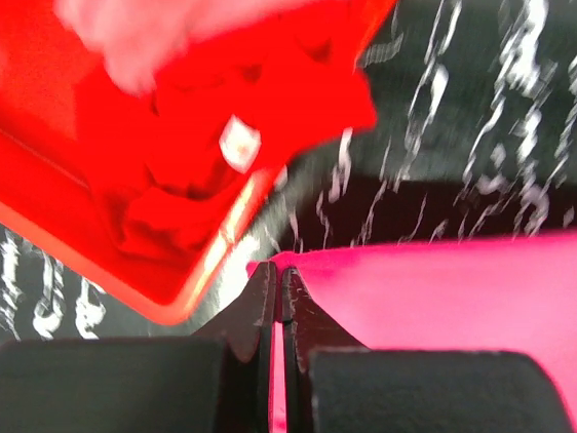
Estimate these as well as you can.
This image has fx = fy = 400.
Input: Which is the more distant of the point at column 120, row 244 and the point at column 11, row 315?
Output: The point at column 11, row 315.
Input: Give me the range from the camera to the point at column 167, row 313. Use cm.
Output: 24.4 cm.
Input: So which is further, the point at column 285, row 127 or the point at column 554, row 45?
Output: The point at column 554, row 45.
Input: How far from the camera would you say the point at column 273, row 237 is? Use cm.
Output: 31.1 cm.
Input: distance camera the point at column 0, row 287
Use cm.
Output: 34.2 cm.
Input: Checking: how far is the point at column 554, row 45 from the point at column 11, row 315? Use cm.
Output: 47.5 cm.
